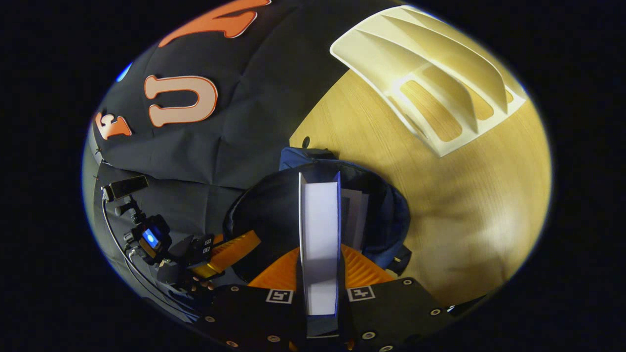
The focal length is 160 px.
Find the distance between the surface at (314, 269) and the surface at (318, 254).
17 mm.
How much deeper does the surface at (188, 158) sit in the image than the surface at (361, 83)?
199 mm.
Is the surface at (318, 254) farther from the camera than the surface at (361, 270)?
Yes.
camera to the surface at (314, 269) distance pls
112 mm.
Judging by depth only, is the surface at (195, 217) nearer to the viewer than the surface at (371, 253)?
No.
